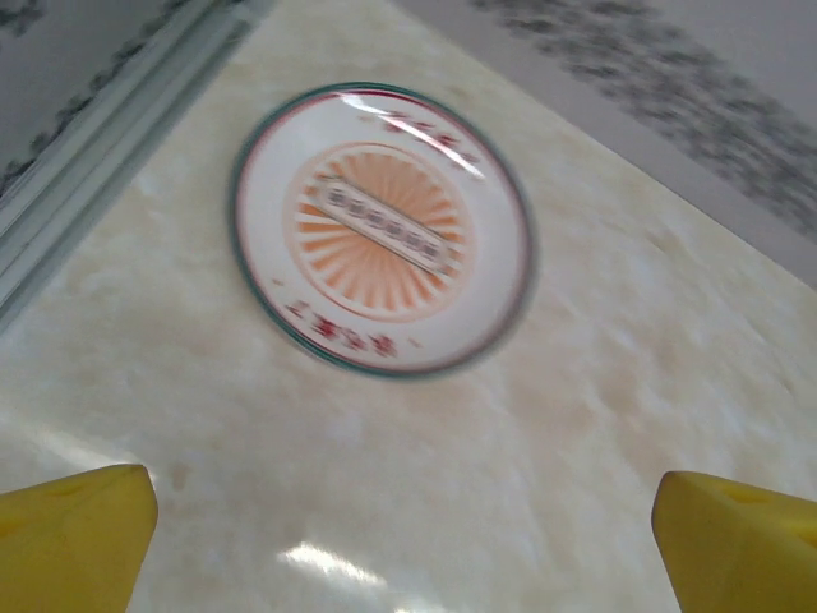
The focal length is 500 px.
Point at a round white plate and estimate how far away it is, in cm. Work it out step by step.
Location: (381, 227)
Opposite edges: (234, 229), (529, 229)
Apparent span = 529 - 234 = 295 px
Actual span ~ 19.6 cm
Depth = focal length * actual span / apparent span = 500 * 19.6 / 295 = 33.2 cm
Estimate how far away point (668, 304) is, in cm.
40.3
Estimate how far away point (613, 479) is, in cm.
34.2
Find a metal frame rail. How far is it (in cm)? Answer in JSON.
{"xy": [102, 153], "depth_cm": 30.0}
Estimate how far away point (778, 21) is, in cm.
30.5
